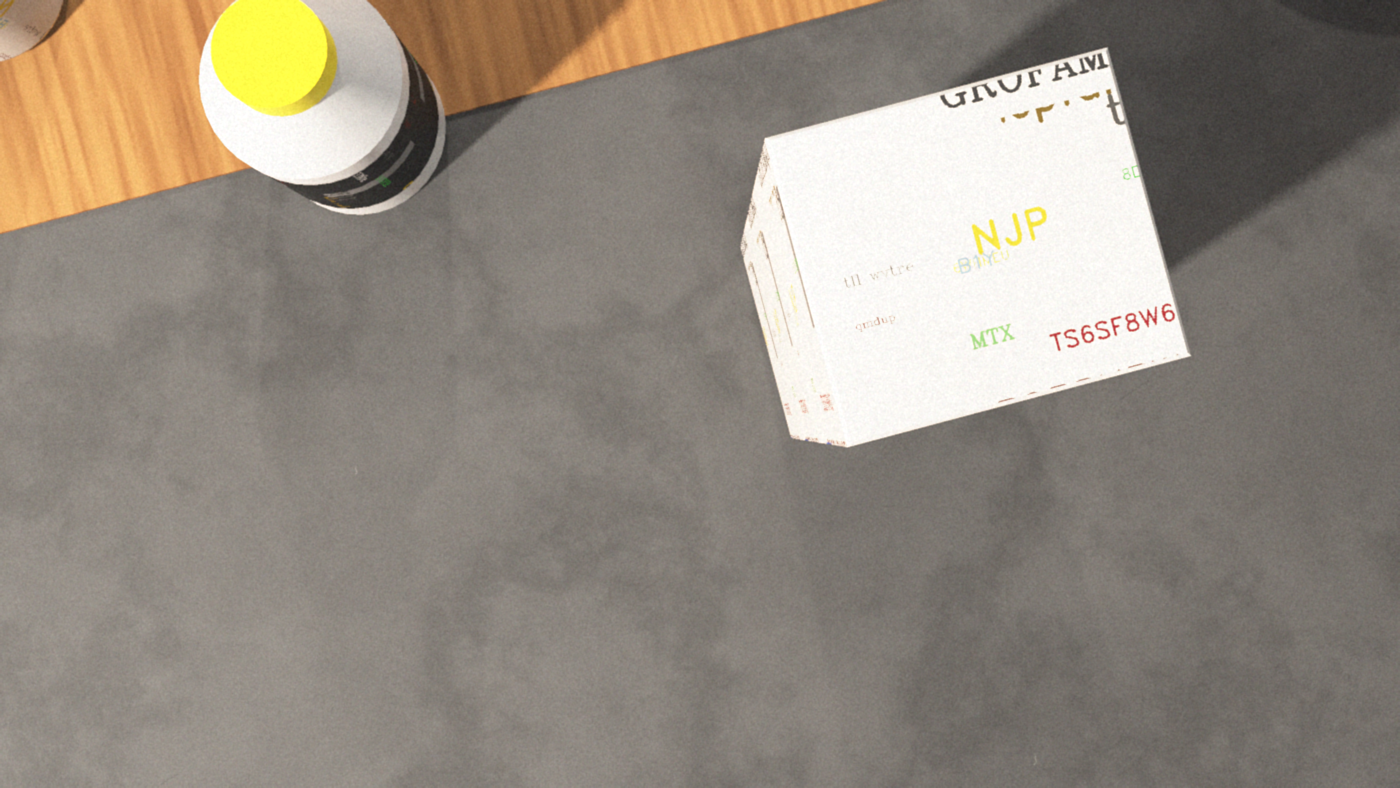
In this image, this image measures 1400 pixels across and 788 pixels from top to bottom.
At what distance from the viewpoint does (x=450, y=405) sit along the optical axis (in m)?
0.56

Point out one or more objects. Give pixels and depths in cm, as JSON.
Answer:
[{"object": "bottle", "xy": [323, 101], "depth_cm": 45.5}]

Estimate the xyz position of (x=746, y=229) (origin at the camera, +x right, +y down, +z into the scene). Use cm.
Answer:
(1.4, -4.8, 49.6)

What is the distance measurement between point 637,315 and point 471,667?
12.6 centimetres

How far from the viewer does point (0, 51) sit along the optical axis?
1.780 feet

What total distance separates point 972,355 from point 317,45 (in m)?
0.20

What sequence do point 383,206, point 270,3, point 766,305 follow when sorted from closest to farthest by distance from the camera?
1. point 270,3
2. point 766,305
3. point 383,206

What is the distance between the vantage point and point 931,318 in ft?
1.12

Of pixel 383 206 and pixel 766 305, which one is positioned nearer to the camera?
pixel 766 305

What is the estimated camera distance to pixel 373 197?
0.53 metres

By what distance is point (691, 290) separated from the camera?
557mm

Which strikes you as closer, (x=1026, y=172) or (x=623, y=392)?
(x=1026, y=172)

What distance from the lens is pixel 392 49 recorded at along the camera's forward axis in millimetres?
473

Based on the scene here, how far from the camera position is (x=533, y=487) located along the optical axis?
0.56 m

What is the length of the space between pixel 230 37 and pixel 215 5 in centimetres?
12.8

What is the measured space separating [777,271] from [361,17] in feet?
0.48

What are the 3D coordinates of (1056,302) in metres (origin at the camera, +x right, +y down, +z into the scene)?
(0.072, -0.018, 0.343)

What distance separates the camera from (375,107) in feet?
1.54
